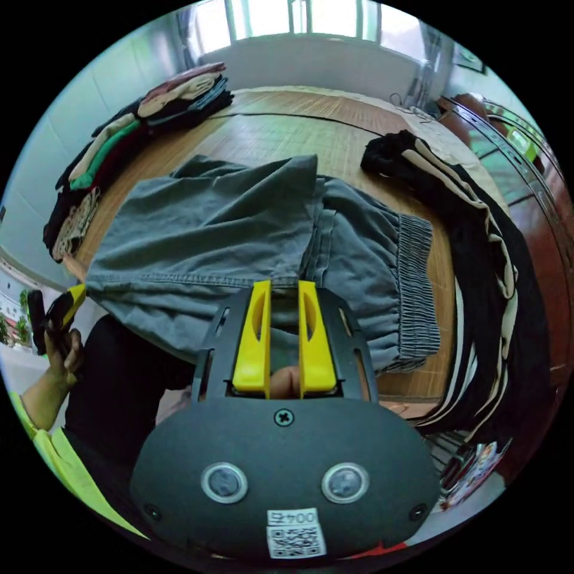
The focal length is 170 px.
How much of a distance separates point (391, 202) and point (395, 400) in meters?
0.37

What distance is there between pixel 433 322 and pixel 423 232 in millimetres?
138

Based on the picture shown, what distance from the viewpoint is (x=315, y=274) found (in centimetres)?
19.9

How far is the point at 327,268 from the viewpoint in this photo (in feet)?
0.66

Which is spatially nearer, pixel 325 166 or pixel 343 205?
pixel 343 205

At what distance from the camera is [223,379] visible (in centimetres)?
6.1

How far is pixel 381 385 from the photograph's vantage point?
18.9cm

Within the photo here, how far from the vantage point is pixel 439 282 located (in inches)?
9.22

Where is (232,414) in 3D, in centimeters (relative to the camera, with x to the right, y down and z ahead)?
(-1.9, 4.0, 4.5)

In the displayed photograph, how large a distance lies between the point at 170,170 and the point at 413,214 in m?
0.66

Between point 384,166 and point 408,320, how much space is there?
1.143 ft

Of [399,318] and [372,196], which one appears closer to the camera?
[399,318]

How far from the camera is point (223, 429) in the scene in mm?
41

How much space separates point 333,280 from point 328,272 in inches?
0.46

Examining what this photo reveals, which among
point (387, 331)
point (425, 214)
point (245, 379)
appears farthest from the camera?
point (425, 214)

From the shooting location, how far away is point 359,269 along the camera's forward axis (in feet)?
0.62

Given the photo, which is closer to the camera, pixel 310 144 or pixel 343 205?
pixel 343 205

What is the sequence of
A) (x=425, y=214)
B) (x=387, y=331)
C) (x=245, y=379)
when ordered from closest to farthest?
(x=245, y=379) → (x=387, y=331) → (x=425, y=214)

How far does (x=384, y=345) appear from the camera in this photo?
168 millimetres

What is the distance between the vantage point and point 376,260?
190 millimetres

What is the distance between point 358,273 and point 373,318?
0.183 ft

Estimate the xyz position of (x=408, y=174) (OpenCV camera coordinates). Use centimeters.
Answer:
(27.0, -26.6, 26.6)

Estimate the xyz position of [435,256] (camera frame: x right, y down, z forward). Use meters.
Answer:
(0.288, -0.069, 0.250)
